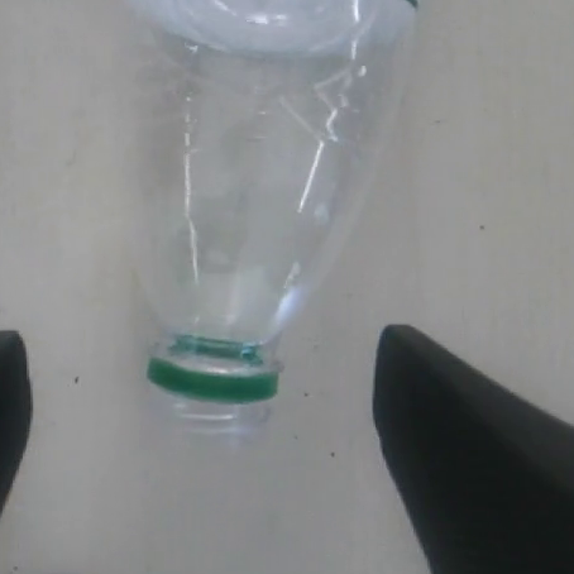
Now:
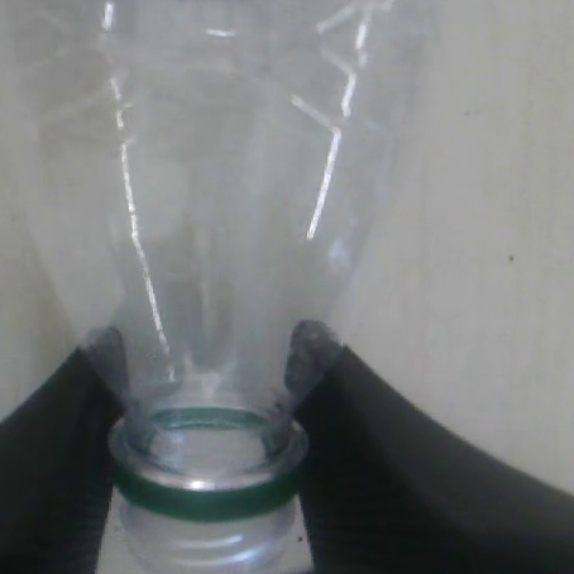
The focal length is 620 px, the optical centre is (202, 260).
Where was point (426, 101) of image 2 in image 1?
[411, 120]
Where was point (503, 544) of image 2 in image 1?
on the gripper
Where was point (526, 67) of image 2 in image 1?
[484, 89]
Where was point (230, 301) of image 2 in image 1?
[275, 275]
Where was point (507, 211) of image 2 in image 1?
[481, 196]
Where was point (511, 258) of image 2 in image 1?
[488, 231]
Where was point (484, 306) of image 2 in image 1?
[470, 269]
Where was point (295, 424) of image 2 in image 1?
moved
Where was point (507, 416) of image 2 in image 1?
[497, 354]
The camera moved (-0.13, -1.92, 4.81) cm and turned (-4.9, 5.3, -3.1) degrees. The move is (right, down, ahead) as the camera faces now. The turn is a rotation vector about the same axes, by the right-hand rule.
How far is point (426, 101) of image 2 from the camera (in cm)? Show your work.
Same point in image 1: (411, 120)
Lens distortion: small
Corrected for the turn = (411, 120) rotated by (4.9, -5.3, 3.1) degrees = (361, 78)
Disparity in x = 361 - 426 = -65 px
Pixels from centre = 361 - 202 = 159 px
Depth = (focal length × move right - pixels from centre × move ahead) / disparity = (620 × (-0.13) - 159 × 4.81) / (-65) = (-80.6 - 764.79) / (-65) = -845.39 / (-65) = 13.0 cm
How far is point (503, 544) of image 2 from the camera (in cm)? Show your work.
Same point in image 1: it moves with the camera, so can't triangulate
Depth ≈ 5.2 cm
